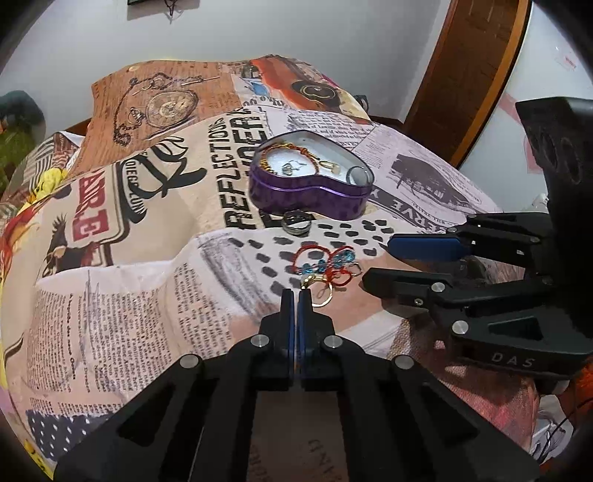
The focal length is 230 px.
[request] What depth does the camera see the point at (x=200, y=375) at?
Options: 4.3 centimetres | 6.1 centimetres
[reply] 6.1 centimetres
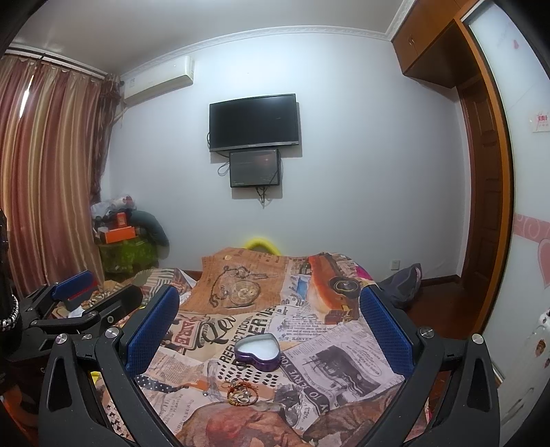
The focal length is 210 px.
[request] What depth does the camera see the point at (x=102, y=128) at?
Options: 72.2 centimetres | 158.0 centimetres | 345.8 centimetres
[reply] 158.0 centimetres
